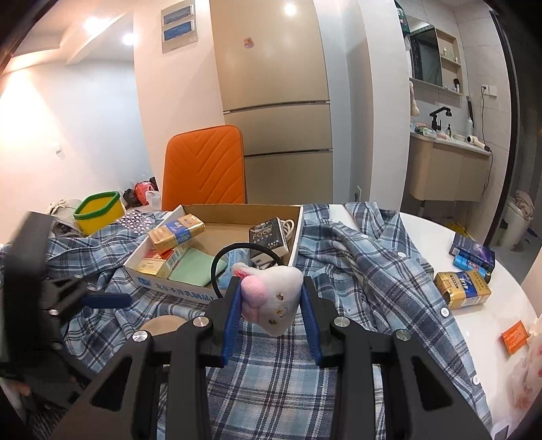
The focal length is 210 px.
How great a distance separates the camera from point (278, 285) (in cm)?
11.2

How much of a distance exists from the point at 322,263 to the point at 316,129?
827 mm

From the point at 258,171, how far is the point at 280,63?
567 millimetres

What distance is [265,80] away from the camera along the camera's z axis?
2.586 ft

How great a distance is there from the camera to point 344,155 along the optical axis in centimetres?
144.9

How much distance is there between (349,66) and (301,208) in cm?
136.3

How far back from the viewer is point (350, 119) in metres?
1.278

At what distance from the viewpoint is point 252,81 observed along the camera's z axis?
79.4 centimetres

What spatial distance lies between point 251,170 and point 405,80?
1014mm

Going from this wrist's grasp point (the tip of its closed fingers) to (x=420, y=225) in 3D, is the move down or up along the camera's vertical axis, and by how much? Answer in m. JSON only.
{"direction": "up", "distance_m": 0.042}

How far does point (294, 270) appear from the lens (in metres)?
0.118

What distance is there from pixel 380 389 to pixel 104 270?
411mm

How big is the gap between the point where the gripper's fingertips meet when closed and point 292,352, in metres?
0.098

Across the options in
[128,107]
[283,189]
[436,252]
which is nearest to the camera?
[436,252]

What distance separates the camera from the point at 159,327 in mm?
191

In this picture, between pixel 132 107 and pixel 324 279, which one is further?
pixel 132 107

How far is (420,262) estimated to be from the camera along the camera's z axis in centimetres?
21.6

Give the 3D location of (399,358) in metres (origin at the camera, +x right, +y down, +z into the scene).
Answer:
(0.044, 0.045, 0.051)

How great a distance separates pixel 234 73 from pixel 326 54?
792mm

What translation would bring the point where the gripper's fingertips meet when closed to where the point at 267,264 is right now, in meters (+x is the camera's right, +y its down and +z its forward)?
(-0.006, 0.011, 0.140)

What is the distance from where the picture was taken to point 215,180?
632mm

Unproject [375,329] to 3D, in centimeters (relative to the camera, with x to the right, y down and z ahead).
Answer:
(10.8, 10.4, 17.7)

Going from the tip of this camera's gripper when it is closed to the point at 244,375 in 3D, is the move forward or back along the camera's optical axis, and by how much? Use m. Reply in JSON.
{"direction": "forward", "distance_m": 0.030}

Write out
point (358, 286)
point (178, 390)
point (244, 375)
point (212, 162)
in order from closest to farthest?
point (178, 390) → point (244, 375) → point (358, 286) → point (212, 162)

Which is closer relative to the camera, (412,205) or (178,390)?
(178,390)

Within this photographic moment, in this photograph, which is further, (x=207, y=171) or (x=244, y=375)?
(x=207, y=171)

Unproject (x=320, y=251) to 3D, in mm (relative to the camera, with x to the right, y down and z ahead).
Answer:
(73, 34, 297)
